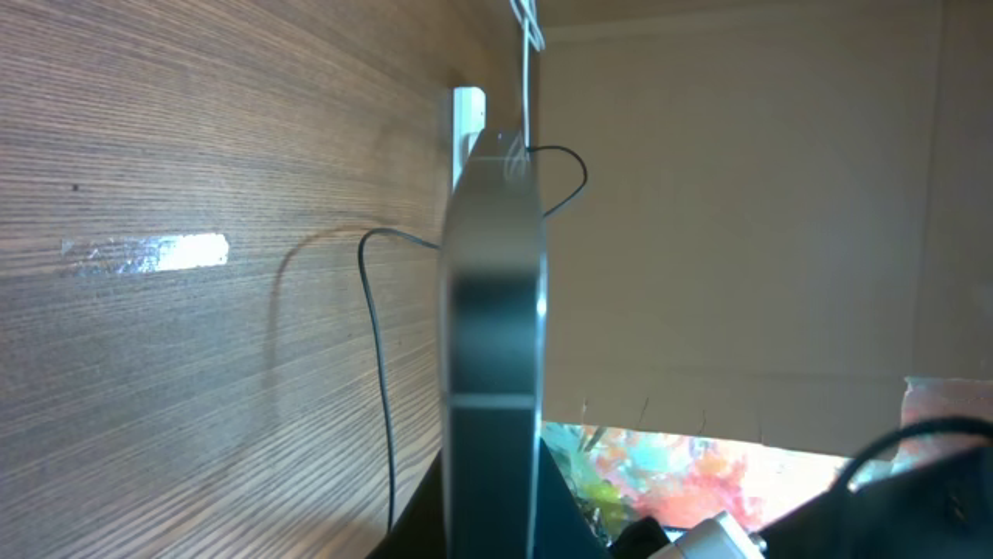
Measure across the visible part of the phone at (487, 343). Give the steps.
True size ≈ 1.1 cm
Endpoints: (442, 343), (542, 343)
Apparent size = 542 - 442 = 100 px
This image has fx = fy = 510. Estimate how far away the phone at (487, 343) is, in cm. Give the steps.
Depth = focal length * true size / apparent size = 510 * 1.1 / 100 = 5.6 cm
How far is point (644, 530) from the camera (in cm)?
20.3
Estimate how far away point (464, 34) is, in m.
0.620
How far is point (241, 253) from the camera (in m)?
0.310
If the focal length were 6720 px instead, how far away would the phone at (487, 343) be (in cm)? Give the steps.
Depth = focal length * true size / apparent size = 6720 * 1.1 / 100 = 73.9 cm
